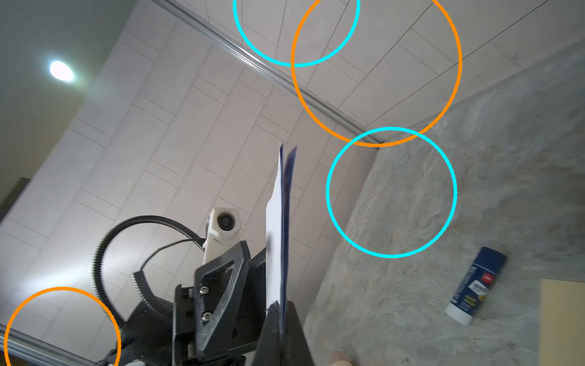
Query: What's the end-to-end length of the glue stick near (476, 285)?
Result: Approx. 9.8 centimeters.
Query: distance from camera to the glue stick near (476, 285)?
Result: Approx. 26.0 centimeters.
